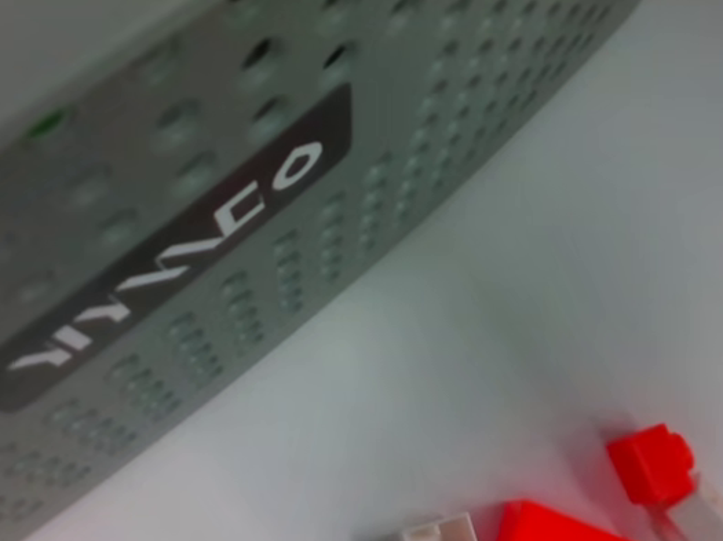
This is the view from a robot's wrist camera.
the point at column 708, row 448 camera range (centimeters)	20.2
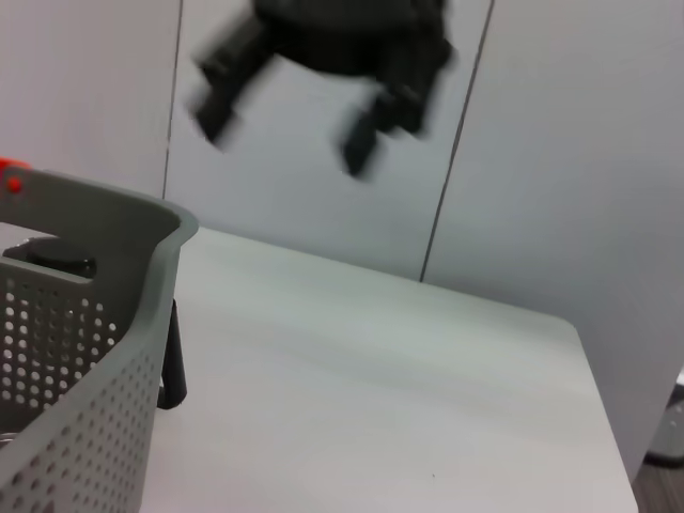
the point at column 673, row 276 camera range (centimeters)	84.1
